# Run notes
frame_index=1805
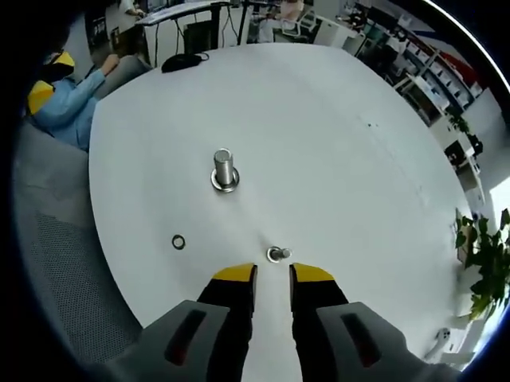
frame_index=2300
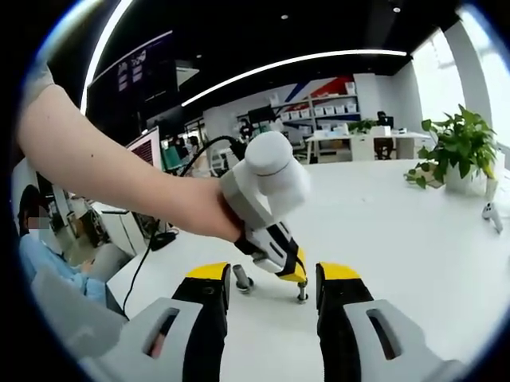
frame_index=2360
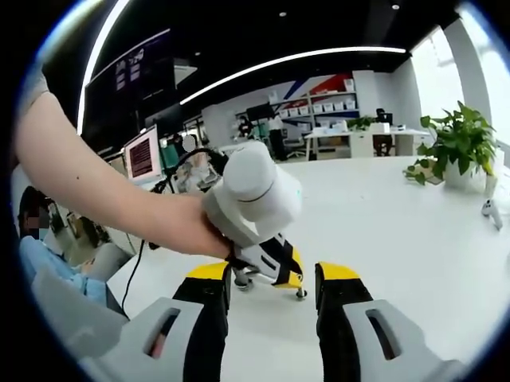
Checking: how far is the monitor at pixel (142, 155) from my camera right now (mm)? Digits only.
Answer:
641
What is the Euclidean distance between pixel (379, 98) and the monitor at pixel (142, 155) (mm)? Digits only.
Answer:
5734
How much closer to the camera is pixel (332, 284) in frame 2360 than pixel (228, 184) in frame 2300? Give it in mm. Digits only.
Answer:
75
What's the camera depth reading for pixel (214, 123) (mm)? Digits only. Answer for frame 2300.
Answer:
6012
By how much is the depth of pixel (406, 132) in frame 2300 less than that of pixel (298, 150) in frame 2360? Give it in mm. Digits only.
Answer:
2636
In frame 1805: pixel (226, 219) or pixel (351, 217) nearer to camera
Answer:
pixel (226, 219)
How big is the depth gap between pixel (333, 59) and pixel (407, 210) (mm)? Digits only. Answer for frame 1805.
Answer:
250
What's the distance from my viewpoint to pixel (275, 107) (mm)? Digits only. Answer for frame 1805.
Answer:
299
